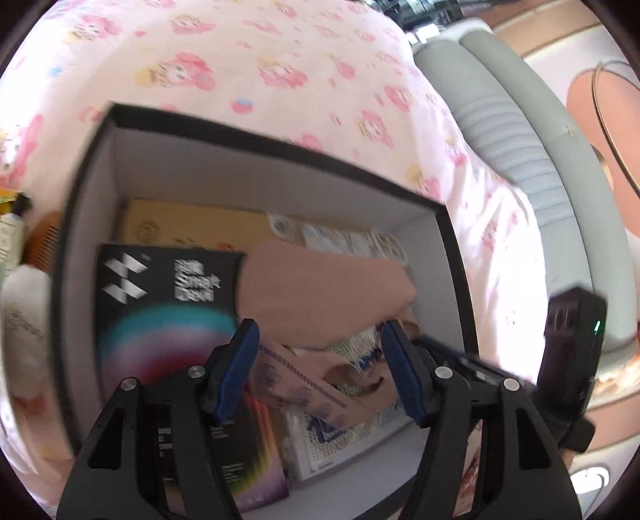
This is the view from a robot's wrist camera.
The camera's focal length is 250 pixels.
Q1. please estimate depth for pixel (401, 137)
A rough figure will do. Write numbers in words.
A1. four hundred two millimetres

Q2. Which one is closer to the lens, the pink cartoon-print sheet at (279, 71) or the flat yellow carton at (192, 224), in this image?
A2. the flat yellow carton

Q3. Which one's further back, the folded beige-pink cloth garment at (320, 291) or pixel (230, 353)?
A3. the folded beige-pink cloth garment at (320, 291)

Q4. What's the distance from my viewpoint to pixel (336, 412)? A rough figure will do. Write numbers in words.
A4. one hundred forty-five millimetres

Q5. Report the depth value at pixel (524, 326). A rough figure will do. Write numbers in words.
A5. three hundred sixty-one millimetres

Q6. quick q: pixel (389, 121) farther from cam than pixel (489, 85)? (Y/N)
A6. N

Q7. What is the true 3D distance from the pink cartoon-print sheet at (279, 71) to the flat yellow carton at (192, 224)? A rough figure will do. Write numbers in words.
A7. two hundred eighty-nine millimetres

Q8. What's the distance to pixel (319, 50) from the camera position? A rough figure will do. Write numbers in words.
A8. three hundred seventy-nine millimetres

